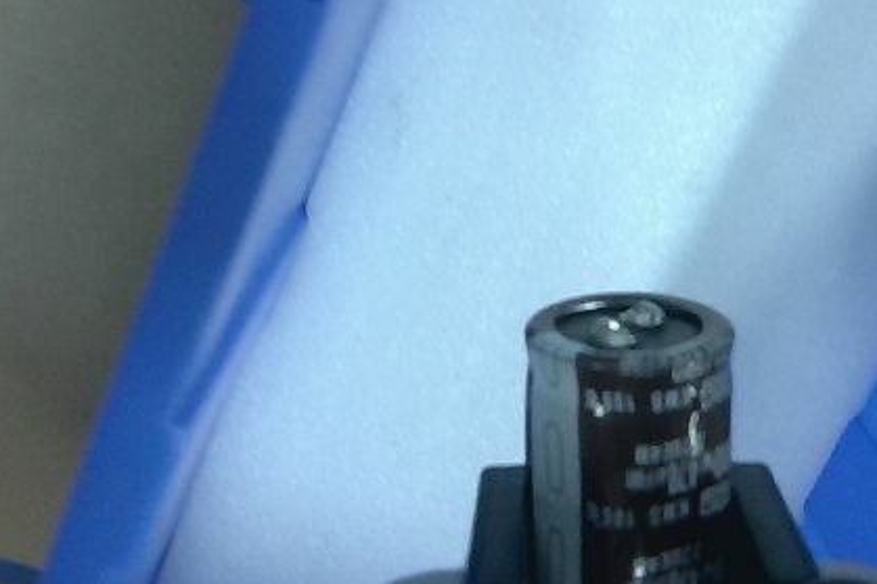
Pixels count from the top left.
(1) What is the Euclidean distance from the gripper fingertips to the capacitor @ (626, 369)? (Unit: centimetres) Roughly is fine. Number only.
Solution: 4
